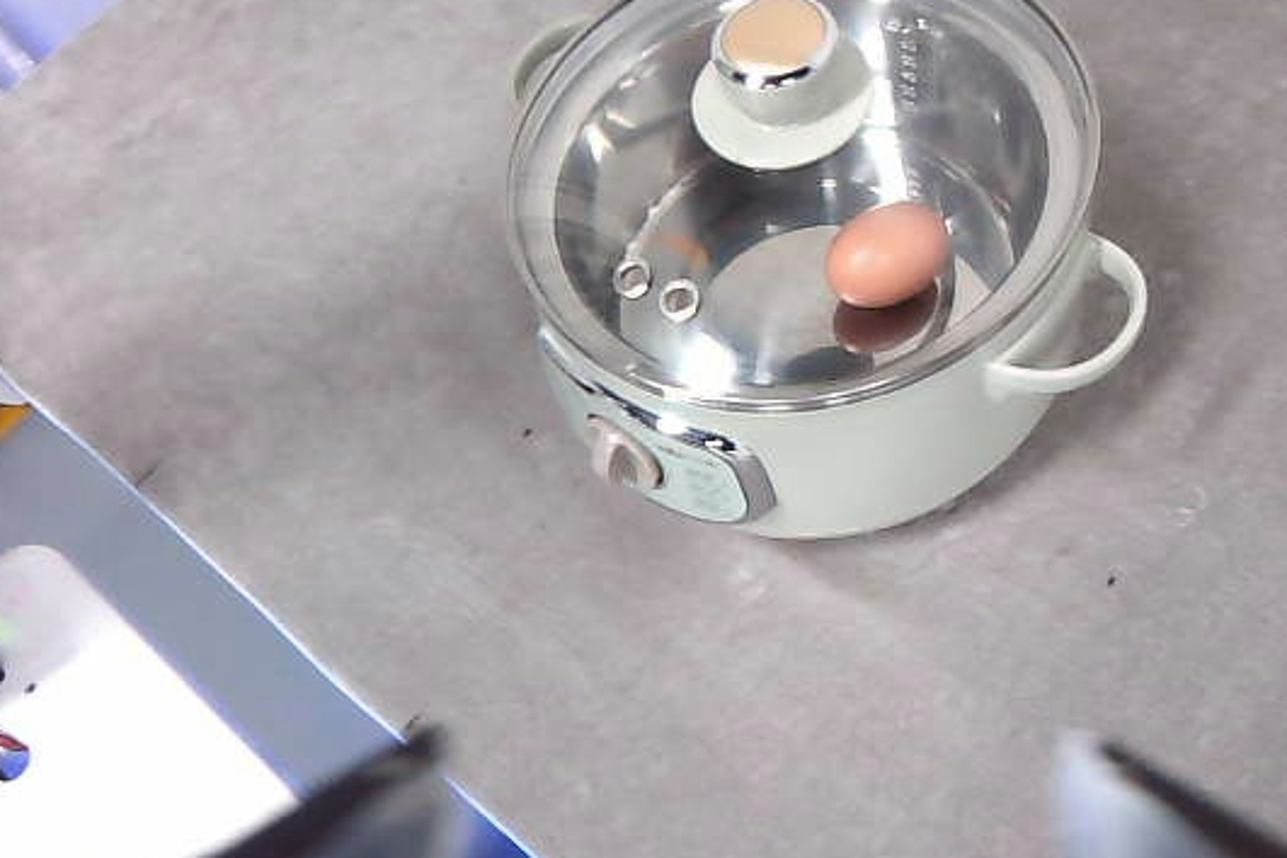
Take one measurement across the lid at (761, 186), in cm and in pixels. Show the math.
Actual size ≈ 23.7 cm
Endpoints: (510, 186), (1091, 186)
Apparent size = 1091 − 510 = 581 px
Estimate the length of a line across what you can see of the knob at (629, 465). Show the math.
Actual size ≈ 3.5 cm
Endpoints: (592, 440), (660, 486)
Apparent size = √((660 − 592)² + (486 − 440)²) = 82 px
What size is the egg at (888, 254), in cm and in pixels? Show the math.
Actual size ≈ 5.3 cm
Endpoints: (829, 284), (944, 226)
Apparent size = √((944 − 829)² + (284 − 226)²) = 129 px
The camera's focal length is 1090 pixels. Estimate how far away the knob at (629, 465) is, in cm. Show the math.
Distance from the camera = focal length × actual size / apparent size = 1090 × 3.5 / 82 = 46.5 cm
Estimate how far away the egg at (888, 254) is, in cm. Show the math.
Distance from the camera = focal length × actual size / apparent size = 1090 × 5.3 / 129 = 44.8 cm
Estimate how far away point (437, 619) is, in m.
0.53
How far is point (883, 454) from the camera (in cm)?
43.1
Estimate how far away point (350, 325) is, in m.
0.61
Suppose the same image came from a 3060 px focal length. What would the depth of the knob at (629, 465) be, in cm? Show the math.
Distance from the camera = focal length × actual size / apparent size = 3060 × 3.5 / 82 = 130.6 cm
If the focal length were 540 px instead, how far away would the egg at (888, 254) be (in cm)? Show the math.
Distance from the camera = focal length × actual size / apparent size = 540 × 5.3 / 129 = 22.2 cm
